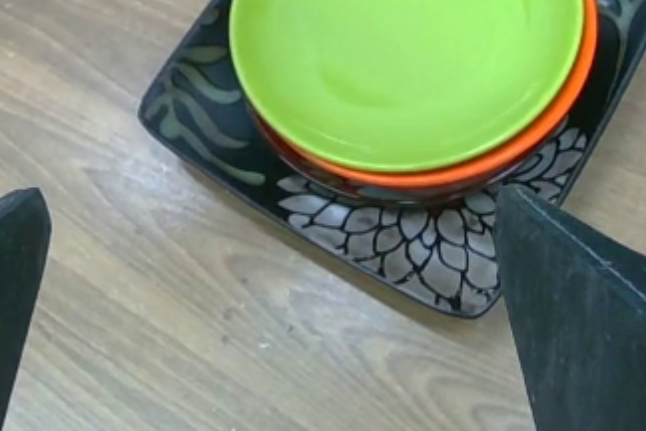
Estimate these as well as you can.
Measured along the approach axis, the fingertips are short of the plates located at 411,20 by 170 millimetres.
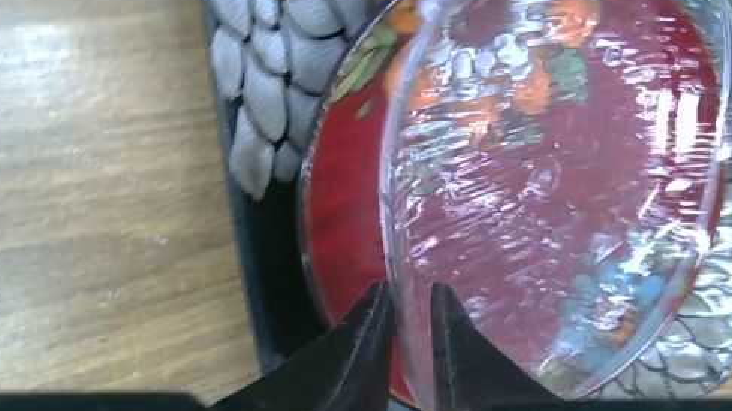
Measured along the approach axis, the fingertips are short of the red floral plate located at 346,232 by 21 millimetres.
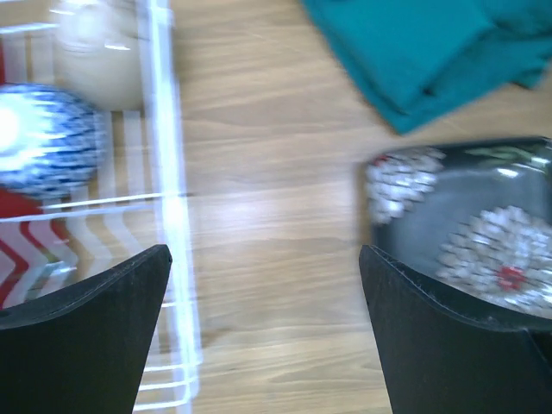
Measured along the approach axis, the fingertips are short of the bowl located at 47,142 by 155 millimetres.
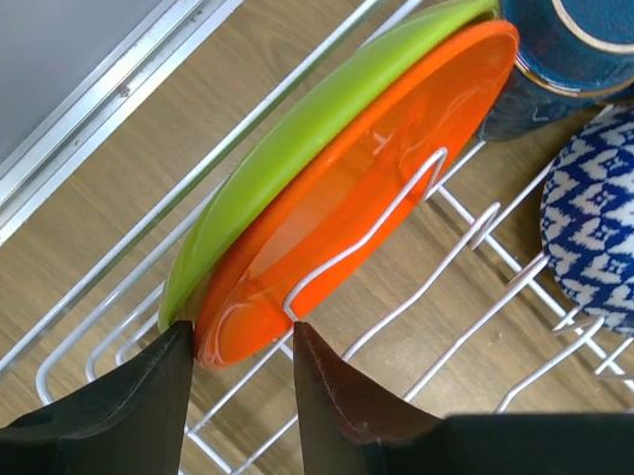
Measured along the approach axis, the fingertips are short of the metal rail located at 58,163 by 136 millimetres.
